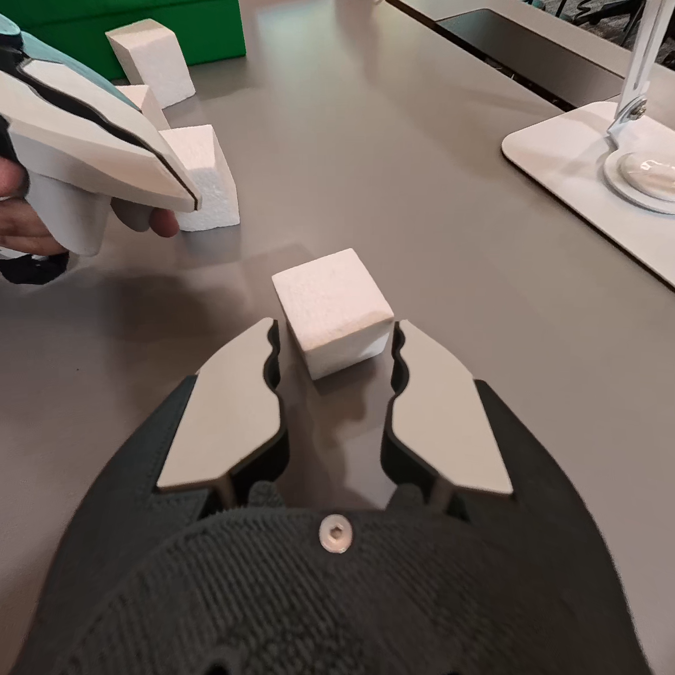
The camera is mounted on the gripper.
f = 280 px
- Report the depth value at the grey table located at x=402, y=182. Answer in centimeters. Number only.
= 25.4
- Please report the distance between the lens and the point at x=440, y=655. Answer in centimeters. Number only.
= 3.8
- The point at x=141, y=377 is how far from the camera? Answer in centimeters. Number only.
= 17.6
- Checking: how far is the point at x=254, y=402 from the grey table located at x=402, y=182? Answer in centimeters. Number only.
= 24.7
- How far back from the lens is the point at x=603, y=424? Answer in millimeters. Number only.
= 162
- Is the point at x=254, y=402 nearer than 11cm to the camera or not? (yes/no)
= yes
